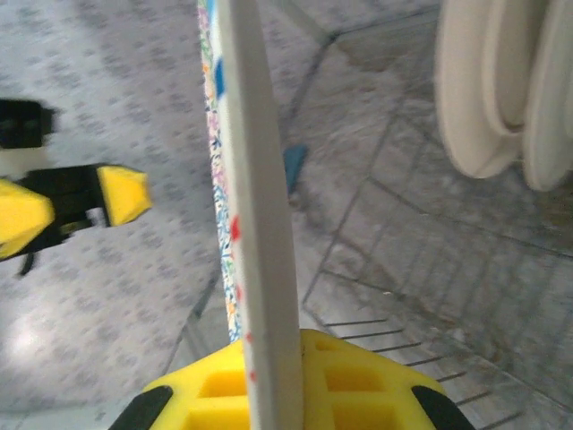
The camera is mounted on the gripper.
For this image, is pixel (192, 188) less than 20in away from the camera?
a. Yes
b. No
b. No
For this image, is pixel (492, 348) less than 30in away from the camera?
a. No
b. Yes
b. Yes
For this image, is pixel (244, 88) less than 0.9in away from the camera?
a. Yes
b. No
b. No
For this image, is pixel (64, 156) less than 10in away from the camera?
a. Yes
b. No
b. No
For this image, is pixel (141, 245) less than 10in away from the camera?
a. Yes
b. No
b. No
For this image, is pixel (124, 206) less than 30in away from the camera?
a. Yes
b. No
a. Yes
